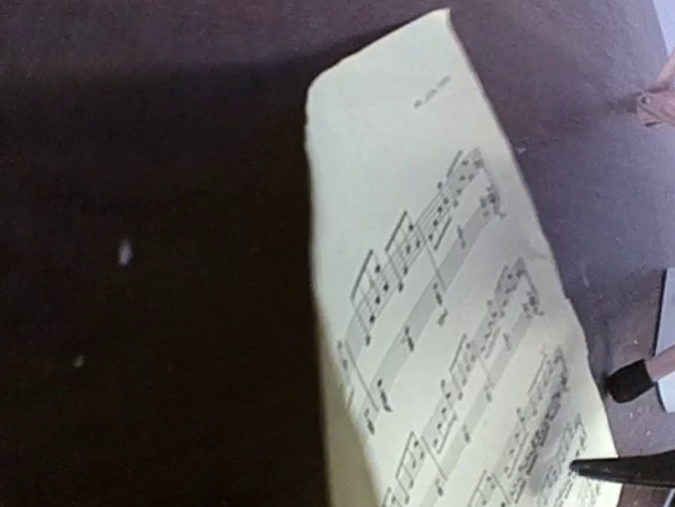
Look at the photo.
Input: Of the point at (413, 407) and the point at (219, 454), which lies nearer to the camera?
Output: point at (219, 454)
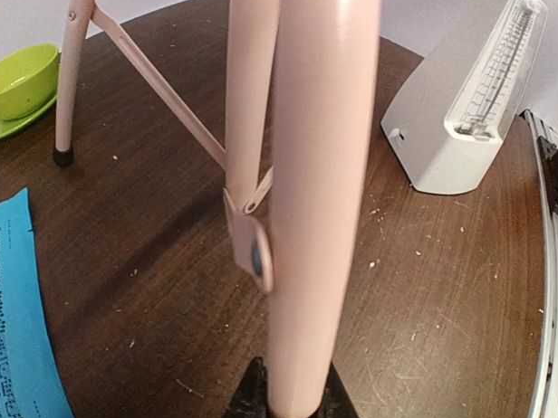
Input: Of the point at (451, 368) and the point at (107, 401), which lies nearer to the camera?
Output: point at (107, 401)
